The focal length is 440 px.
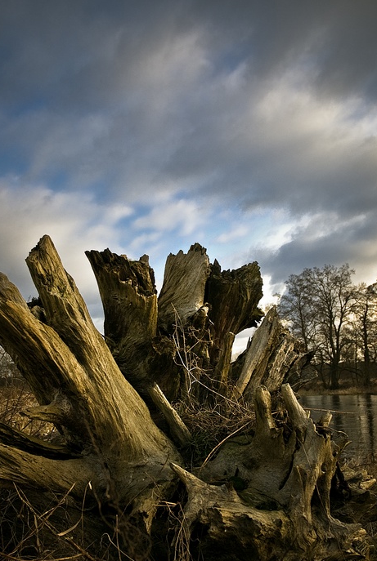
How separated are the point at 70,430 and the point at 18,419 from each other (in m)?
2.40

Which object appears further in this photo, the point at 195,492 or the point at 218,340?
the point at 218,340

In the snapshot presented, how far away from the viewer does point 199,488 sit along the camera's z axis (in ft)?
10.8

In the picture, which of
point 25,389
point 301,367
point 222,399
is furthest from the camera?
point 25,389

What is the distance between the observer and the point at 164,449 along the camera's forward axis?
4.04 meters

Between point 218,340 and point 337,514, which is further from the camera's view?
point 218,340

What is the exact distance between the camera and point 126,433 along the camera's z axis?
386cm

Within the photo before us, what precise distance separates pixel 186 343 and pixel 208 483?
1768mm

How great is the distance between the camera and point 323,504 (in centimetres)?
350

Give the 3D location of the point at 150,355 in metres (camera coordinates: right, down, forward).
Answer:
(-0.41, 0.82, 4.69)

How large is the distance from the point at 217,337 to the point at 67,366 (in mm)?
2284

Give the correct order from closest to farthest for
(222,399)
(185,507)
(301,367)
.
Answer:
(185,507) → (222,399) → (301,367)

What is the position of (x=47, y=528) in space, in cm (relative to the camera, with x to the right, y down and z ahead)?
(-121, 215, 373)

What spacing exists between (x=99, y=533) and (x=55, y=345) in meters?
1.68

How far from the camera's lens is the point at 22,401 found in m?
5.85

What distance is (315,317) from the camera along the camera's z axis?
117 ft

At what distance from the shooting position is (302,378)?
571 cm

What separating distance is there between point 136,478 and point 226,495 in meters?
0.85

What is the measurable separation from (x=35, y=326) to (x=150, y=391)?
4.13ft

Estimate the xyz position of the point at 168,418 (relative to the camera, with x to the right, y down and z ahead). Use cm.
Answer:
(-19, 135, 421)

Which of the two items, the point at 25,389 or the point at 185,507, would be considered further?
the point at 25,389

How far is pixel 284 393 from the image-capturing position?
12.6 feet

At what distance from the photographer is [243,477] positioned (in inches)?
151
